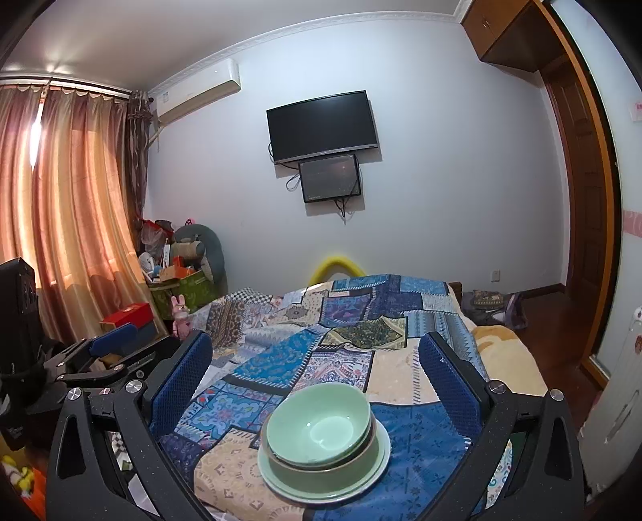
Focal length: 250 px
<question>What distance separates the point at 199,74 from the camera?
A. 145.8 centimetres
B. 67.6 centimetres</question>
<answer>A</answer>
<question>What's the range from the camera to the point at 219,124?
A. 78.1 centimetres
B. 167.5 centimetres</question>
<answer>B</answer>
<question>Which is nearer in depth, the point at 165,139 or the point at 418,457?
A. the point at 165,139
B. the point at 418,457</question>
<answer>B</answer>
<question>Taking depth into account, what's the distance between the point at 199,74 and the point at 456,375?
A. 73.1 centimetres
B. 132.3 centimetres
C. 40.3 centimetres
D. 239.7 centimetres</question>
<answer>D</answer>
